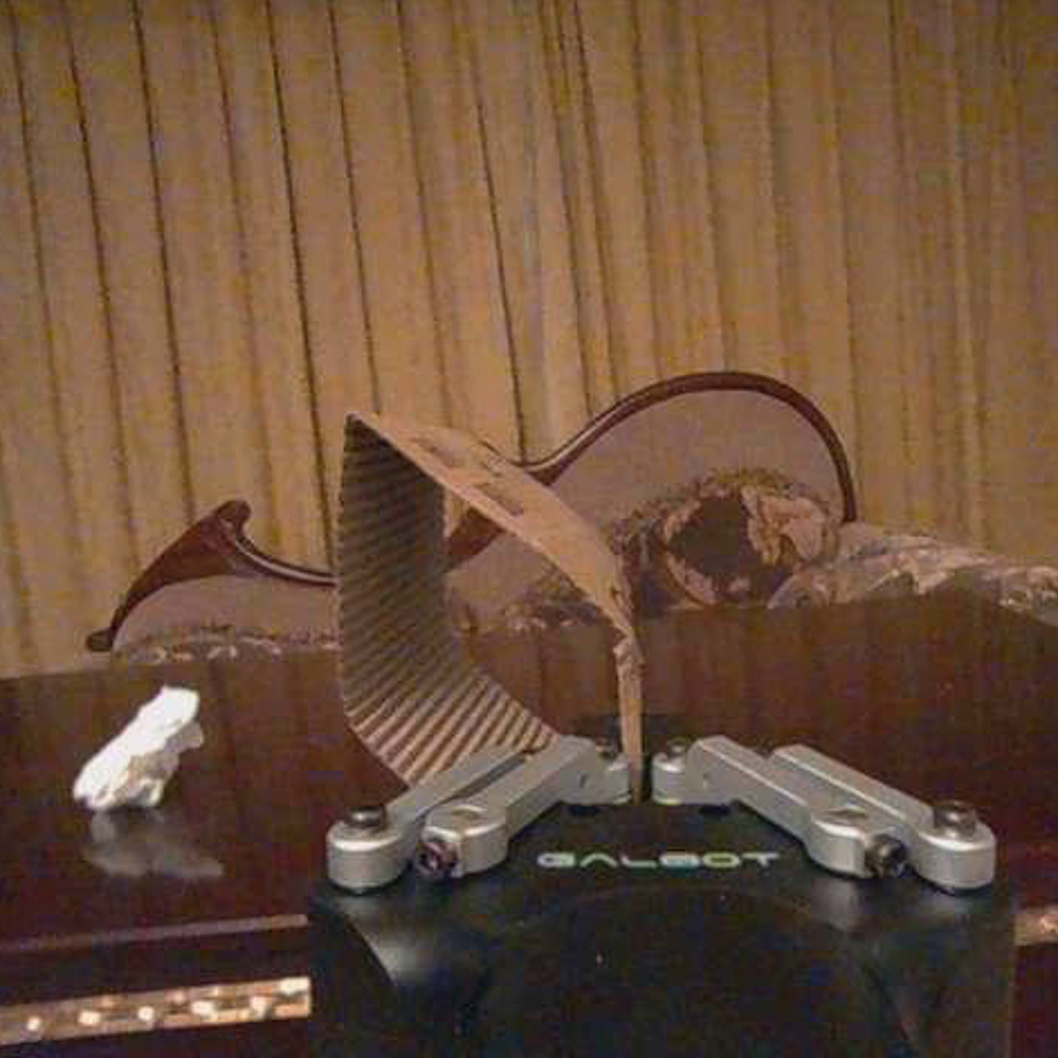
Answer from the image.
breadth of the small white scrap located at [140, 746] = 3.6 cm.
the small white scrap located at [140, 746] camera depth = 44.2 cm.
